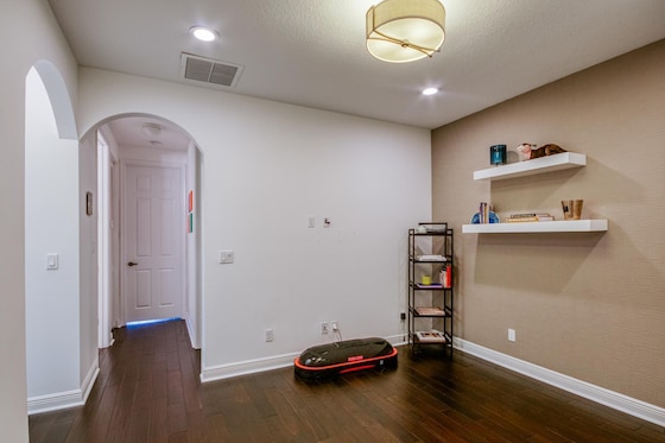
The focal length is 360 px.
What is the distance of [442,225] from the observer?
13.8ft

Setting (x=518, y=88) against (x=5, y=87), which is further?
(x=518, y=88)

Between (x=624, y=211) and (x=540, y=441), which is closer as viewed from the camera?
(x=540, y=441)

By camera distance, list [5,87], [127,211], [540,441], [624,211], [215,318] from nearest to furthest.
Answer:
[5,87] → [540,441] → [624,211] → [215,318] → [127,211]

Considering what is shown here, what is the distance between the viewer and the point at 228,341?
3285 millimetres

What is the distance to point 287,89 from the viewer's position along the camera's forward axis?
330 centimetres

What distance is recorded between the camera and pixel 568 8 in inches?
84.0

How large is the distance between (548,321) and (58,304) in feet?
13.0

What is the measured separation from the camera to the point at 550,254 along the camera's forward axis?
3121mm

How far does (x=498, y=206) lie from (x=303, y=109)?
2215 mm

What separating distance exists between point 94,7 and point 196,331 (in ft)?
10.5

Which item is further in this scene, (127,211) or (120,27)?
(127,211)

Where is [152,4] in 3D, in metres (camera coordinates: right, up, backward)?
(-1.04, 1.25, -2.10)

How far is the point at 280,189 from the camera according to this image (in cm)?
358

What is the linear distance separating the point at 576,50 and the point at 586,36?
19 centimetres

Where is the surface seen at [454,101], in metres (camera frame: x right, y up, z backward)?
(1.21, 1.18, -3.58)

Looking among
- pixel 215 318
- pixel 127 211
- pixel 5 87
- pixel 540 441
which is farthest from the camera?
pixel 127 211

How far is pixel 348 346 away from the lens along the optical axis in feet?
11.3

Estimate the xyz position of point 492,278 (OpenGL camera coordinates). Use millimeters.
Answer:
(1644, -590, -3659)

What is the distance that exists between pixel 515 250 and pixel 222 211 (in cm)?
280

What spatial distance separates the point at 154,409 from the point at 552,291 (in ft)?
11.1

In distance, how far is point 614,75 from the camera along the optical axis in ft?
8.96

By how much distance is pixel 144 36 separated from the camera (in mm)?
2426
